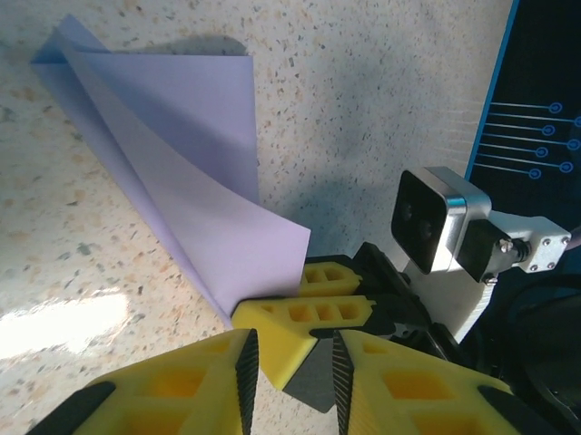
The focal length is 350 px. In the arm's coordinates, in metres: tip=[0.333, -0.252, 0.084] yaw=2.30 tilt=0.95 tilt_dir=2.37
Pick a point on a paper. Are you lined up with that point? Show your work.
Paper: pixel (182, 180)
Where the gripper would land if lowered vertically: (138, 262)
Offset right in the picture ≈ 0.017 m
Offset up in the picture ≈ 0.029 m
Picture right, in the arm's axes = (cos(yaw), sin(yaw)) = (cos(2.30), sin(2.30)) = (-0.666, 0.746)
Picture up, in the arm's axes = (-sin(yaw), cos(yaw)) = (-0.746, -0.666)
Move = offset right × picture right + offset up × picture up = 0.017 × (-0.666, 0.746) + 0.029 × (-0.746, -0.666) = (-0.033, -0.007) m
Target = tip + move = (0.333, -0.252) + (-0.033, -0.007) = (0.300, -0.259) m
Distance to move = √((-0.033)² + (-0.007)²) = 0.034 m
Lined up (within 0.02 m)? 0.034 ≥ 0.02, so no
